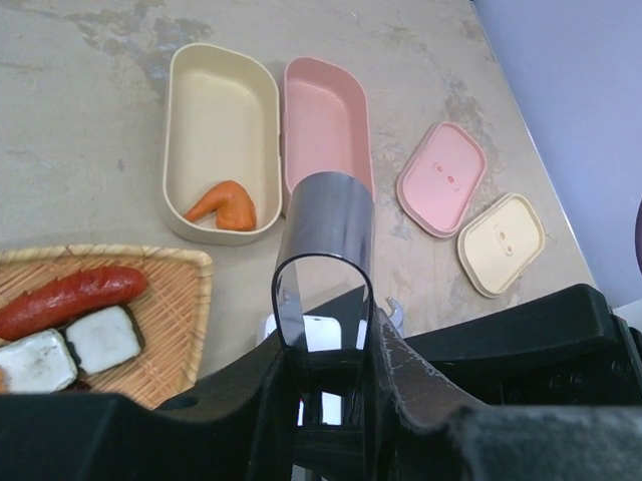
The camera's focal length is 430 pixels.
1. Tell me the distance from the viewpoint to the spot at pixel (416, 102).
Approximately 59.9 cm.
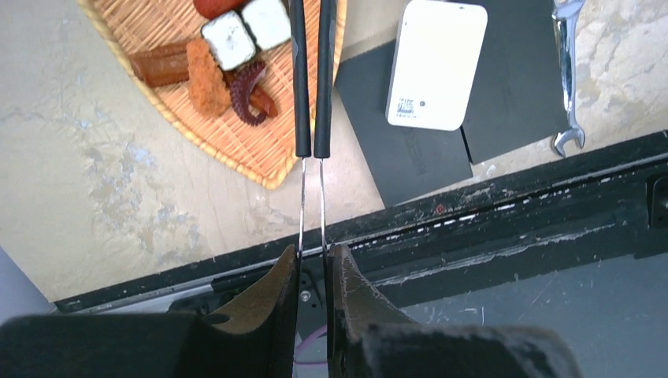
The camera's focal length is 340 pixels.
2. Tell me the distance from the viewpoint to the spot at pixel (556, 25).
Approximately 30.7 cm.
